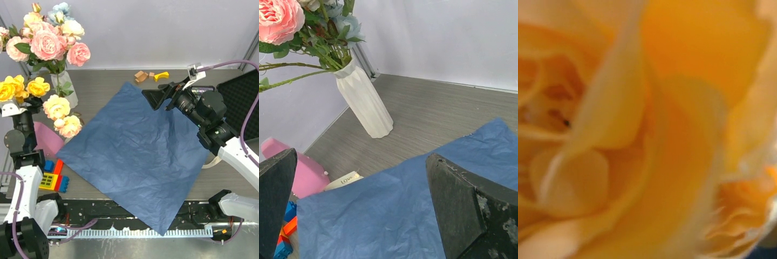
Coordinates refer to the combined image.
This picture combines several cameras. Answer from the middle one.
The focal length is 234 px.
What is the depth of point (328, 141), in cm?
78.5
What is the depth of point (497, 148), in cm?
49.3
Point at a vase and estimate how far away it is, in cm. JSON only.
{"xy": [365, 102], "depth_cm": 59.2}
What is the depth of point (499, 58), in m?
0.55
